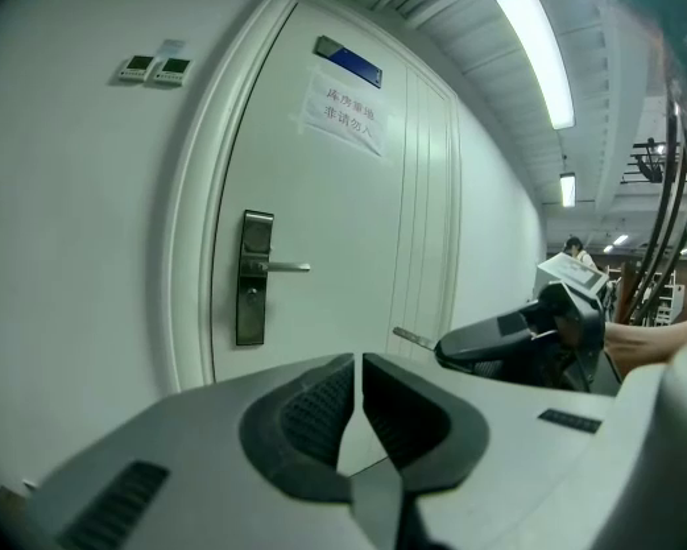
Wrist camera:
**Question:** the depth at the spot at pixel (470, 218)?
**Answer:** approximately 942 millimetres

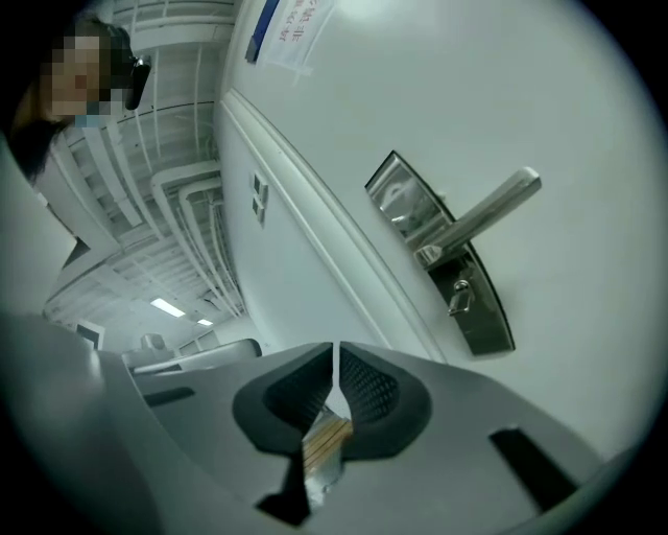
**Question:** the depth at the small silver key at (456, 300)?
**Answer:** approximately 178 millimetres

